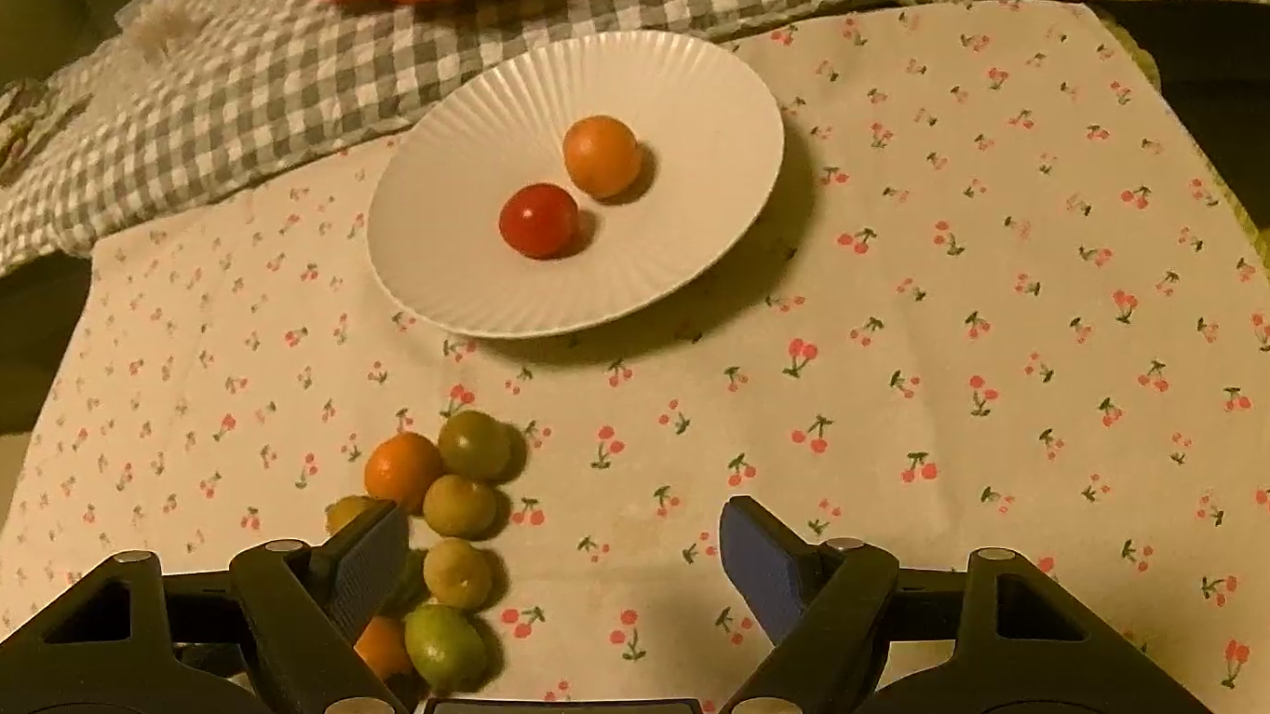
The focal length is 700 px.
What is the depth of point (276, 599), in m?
0.078
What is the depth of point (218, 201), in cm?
50.6
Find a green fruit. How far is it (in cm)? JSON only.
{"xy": [448, 653], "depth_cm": 23.3}
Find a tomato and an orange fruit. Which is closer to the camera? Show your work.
Tomato: pixel (541, 215), depth ≈ 32.8 cm
Orange fruit: pixel (401, 467), depth ≈ 27.6 cm
Comparison: 27.6 < 32.8
Closer: orange fruit
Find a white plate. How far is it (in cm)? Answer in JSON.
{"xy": [706, 119], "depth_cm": 34.0}
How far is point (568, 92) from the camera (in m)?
0.388
